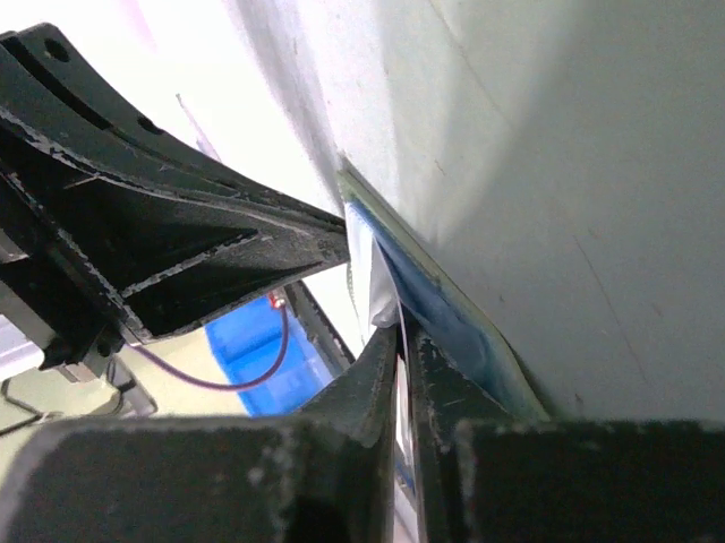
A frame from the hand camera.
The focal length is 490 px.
Seen from the camera, the spot at pixel (215, 214) lies at a depth of 16.8 cm.
The image puts the spot at pixel (335, 231) at a depth of 17.5 cm.
Measured from the camera, the spot at pixel (184, 487) is 3.3 cm away.
The depth at the spot at pixel (646, 318) is 6.5 cm.
The depth at the spot at pixel (380, 299) is 16.0 cm.
The additional distance from the camera to the spot at pixel (242, 330), beyond the spot at pixel (518, 63), is 68.5 cm.
